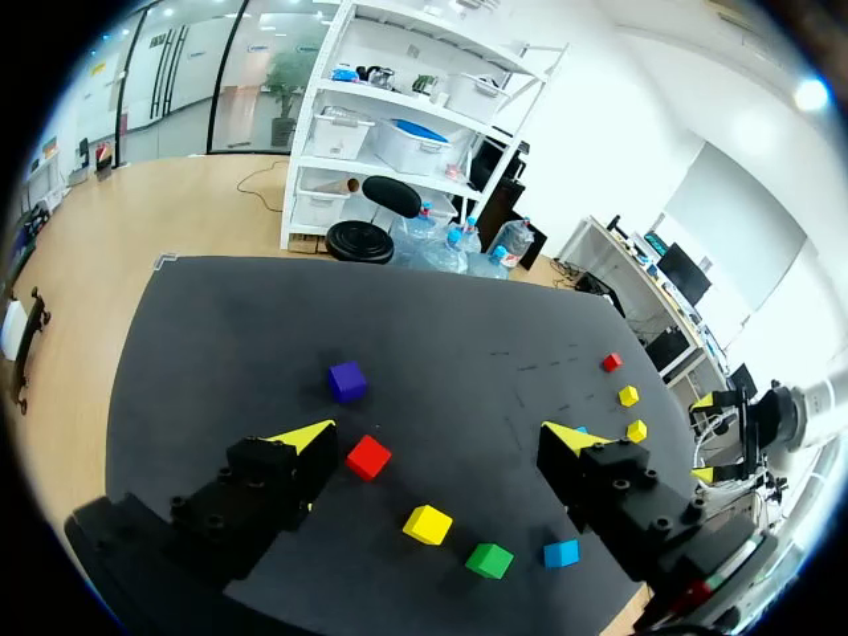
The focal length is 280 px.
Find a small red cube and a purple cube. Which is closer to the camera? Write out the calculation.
Small red cube: at (366, 460), depth ≈ 21.9 cm
Purple cube: at (349, 384), depth ≈ 26.2 cm
Depths: 21.9 < 26.2
Closer to the camera: small red cube
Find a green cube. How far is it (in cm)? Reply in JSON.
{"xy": [490, 559], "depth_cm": 18.8}
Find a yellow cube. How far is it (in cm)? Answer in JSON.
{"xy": [428, 524], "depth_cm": 19.8}
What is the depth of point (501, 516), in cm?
25.1
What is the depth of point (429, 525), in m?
0.197
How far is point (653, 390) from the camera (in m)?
0.587
